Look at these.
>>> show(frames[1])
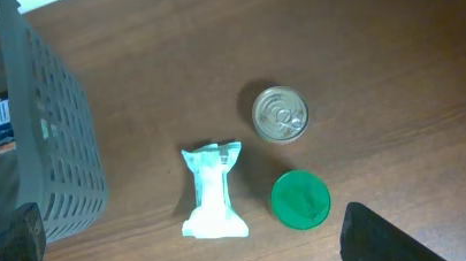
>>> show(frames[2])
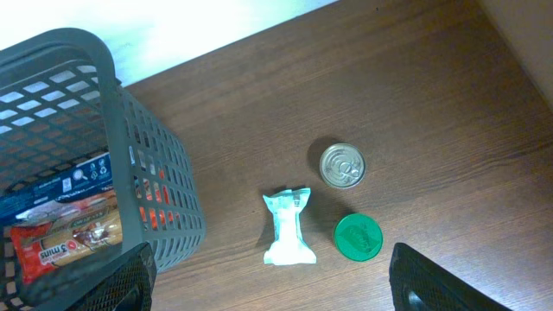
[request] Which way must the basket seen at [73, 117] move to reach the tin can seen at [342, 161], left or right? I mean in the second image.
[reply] right
